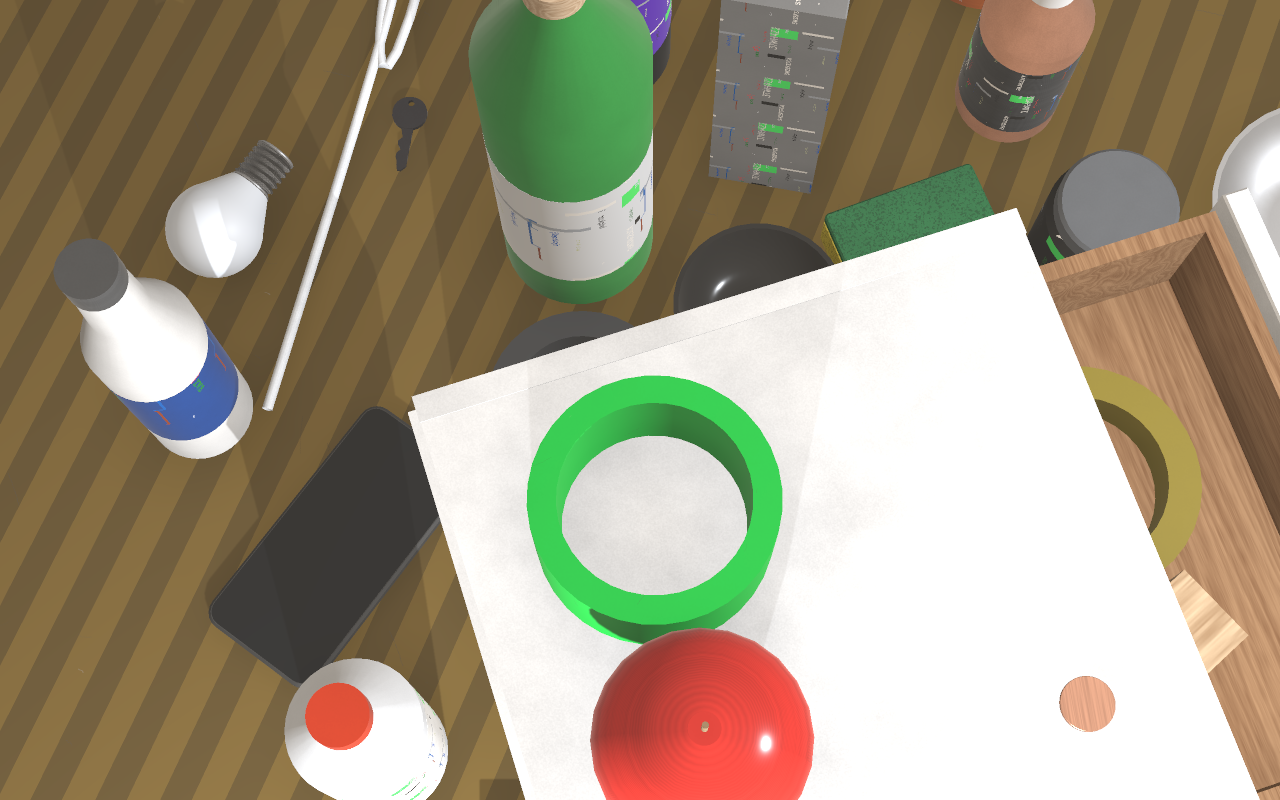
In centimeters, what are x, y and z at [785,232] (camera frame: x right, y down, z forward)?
(8.4, -9.7, 108.4)

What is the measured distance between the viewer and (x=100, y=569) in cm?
106.1

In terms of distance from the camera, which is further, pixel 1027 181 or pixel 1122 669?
pixel 1027 181

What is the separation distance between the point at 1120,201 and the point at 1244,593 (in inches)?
10.07

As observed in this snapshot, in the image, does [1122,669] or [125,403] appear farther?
[125,403]

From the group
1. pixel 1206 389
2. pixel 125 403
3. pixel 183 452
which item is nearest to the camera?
pixel 1206 389

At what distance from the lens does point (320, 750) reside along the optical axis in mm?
892

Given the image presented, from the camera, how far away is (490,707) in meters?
1.038

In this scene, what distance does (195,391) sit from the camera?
98.3 centimetres

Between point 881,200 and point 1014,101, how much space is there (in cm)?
9.4

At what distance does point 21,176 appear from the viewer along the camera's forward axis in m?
1.130

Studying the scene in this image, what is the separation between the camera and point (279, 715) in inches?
40.83

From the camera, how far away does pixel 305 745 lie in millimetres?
900

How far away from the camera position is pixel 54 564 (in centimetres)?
106.2

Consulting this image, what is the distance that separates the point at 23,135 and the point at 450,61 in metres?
0.262

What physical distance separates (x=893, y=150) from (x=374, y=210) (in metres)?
0.314

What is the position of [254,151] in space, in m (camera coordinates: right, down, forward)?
(-0.226, -0.145, 1.099)
